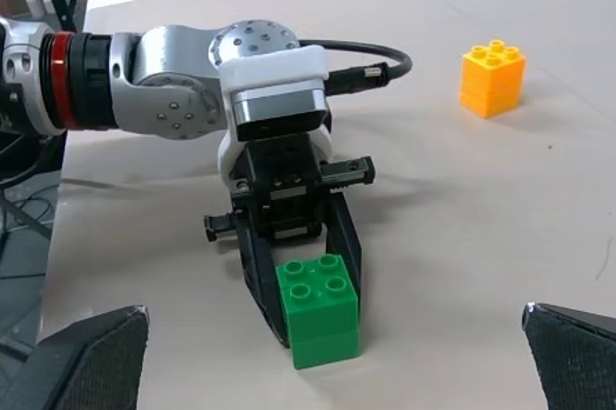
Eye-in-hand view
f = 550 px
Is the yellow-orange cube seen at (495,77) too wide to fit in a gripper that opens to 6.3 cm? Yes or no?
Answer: no
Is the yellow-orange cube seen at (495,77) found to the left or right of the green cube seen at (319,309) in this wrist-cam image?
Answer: right
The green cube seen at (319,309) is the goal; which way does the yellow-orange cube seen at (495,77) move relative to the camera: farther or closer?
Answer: closer
